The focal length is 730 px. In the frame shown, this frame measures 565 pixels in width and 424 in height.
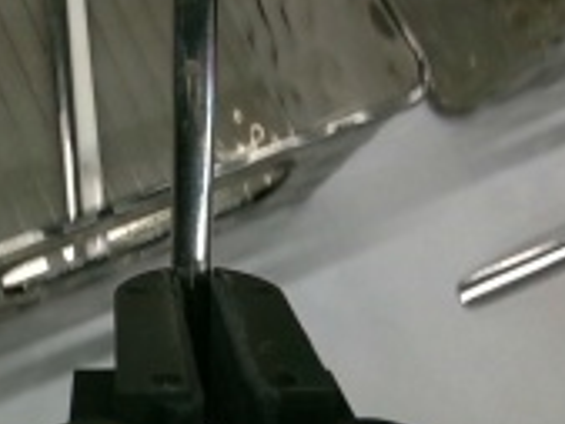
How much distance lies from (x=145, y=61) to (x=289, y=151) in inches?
3.82

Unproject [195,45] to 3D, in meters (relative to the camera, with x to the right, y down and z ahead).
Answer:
(-0.011, -0.021, 0.094)

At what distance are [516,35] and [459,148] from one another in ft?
0.173

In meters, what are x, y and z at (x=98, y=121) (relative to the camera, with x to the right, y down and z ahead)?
(-0.063, -0.031, 0.245)

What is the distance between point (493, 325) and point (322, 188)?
2.96 inches

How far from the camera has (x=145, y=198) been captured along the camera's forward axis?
0.535 ft

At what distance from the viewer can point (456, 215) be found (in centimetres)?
27.7

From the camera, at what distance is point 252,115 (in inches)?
10.33

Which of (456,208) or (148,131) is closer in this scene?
(148,131)

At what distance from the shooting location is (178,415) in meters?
0.069

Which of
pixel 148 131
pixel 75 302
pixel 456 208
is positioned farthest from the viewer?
pixel 456 208

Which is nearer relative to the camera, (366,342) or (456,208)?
(366,342)

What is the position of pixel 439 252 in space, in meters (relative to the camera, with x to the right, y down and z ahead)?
(0.053, 0.015, 0.270)

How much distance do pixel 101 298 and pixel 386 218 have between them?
0.104m

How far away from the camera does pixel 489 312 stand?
10.55 inches

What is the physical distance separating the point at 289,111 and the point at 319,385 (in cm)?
19.6

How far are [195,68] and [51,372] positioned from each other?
0.151 meters

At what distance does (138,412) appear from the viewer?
69 mm

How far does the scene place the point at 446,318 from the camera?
10.33 inches

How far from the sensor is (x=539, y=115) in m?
0.301

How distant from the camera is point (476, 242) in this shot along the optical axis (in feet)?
0.905

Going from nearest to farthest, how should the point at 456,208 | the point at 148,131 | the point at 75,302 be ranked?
the point at 75,302, the point at 148,131, the point at 456,208
